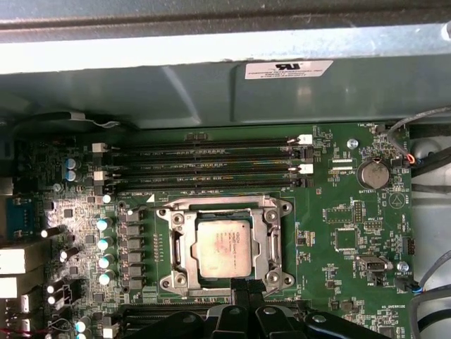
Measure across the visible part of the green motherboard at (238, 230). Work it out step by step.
Real span ≈ 29.2 cm
Endpoints: (34, 230), (411, 230)
Span in the image = 411 - 34 = 377 px
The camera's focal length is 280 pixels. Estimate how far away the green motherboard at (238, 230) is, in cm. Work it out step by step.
Distance = focal length · real span / span in the image = 280 · 29.2 / 377 = 21.7 cm
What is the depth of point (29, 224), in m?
0.21
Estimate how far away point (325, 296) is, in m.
0.21
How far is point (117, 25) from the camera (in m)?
0.06
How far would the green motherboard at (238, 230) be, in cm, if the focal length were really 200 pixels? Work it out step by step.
Distance = focal length · real span / span in the image = 200 · 29.2 / 377 = 15.5 cm
